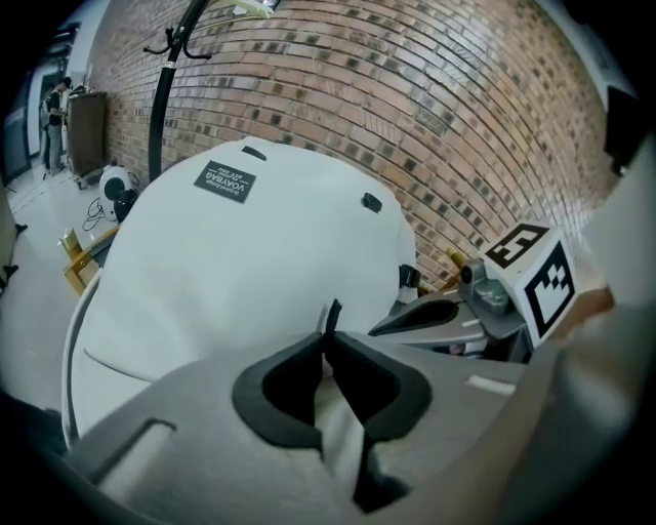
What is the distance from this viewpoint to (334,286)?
0.414ft

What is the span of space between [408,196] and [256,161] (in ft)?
1.930

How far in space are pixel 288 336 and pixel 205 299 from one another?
2.46 inches

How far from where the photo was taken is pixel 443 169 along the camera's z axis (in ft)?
1.499

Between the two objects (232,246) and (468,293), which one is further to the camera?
(468,293)

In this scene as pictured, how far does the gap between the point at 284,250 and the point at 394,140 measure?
1.950 feet

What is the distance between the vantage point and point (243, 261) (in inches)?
3.78

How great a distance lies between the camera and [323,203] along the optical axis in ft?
0.502

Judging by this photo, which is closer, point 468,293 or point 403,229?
point 468,293

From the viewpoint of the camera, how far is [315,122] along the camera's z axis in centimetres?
45.5

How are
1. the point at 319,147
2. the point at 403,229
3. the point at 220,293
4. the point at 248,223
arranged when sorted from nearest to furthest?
the point at 220,293
the point at 248,223
the point at 403,229
the point at 319,147

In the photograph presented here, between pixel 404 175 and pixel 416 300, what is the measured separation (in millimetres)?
531

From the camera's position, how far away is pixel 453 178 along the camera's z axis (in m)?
0.464

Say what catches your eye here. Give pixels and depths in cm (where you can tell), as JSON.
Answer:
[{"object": "black coat stand", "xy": [169, 82]}, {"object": "white bag", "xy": [237, 268], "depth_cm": 9.3}]

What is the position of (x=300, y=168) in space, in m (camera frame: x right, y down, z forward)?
(-0.033, -0.109, 0.168)

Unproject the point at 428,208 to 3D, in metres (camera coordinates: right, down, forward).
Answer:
(0.413, -0.208, 0.553)

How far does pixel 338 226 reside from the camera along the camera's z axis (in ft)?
0.493

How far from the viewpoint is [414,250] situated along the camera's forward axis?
25.2 centimetres
